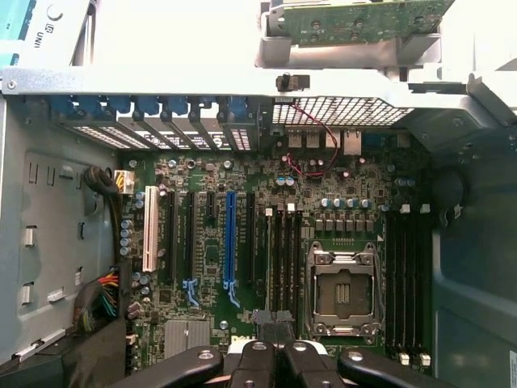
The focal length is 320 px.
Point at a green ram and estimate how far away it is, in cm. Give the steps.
Position in the image: (356, 21)
Endpoints: (270, 28), (442, 17)
Size in the image = √((442 - 270)² + (28 - 17)²) = 172 px
Physical size ≈ 16.1 cm
Depth = focal length × physical size / size in the image = 320 × 16.1 / 172 = 30.0 cm
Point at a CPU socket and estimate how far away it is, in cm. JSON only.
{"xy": [344, 291], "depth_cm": 32.6}
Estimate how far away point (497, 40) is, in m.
0.36
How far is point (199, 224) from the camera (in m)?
0.33
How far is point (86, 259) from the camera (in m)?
0.28
